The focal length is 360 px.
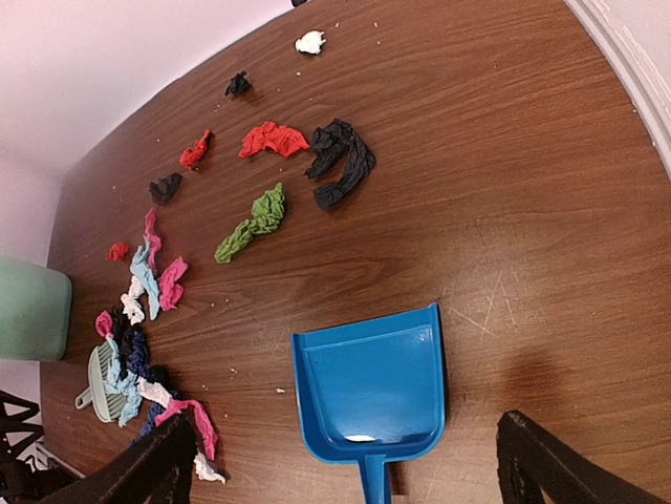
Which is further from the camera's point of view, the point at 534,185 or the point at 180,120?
the point at 180,120

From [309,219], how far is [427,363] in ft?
0.556

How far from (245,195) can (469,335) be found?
0.273 meters

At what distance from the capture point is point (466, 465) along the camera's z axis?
0.219 m

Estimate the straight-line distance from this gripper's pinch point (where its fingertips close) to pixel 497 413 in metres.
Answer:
0.182

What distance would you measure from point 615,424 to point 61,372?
0.840m

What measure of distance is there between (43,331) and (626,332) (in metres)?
0.810

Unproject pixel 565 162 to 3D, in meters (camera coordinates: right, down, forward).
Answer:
(0.180, -0.070, 0.241)

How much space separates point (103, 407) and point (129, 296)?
0.618 ft

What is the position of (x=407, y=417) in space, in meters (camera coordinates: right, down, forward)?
(0.051, 0.127, 0.248)

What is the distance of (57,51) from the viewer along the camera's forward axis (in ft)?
1.475

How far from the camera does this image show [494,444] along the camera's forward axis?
0.215m

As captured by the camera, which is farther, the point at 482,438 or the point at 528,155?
the point at 528,155

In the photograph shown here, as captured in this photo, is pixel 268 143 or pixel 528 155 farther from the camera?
pixel 268 143

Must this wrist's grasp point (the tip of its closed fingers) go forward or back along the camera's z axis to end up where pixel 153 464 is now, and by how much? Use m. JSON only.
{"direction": "back", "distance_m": 0.025}

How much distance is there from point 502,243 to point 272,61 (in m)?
0.381

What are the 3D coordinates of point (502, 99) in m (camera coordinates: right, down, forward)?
(0.145, -0.134, 0.277)

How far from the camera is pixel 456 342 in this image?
0.816 ft

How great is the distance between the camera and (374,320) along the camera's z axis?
0.278m

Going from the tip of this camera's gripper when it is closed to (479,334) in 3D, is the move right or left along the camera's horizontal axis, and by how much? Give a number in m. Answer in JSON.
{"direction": "right", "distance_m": 0.100}

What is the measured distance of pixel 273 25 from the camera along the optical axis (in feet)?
1.534

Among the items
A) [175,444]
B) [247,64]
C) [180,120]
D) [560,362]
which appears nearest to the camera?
[175,444]

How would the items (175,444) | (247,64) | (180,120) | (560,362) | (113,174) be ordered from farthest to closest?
1. (113,174)
2. (180,120)
3. (247,64)
4. (560,362)
5. (175,444)

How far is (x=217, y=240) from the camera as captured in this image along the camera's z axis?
38.8 cm

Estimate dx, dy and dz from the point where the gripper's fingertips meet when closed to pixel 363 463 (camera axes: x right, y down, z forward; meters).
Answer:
(0.016, 0.106, 0.143)

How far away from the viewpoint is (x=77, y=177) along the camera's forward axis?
701mm

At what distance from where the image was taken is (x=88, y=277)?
1.748 ft
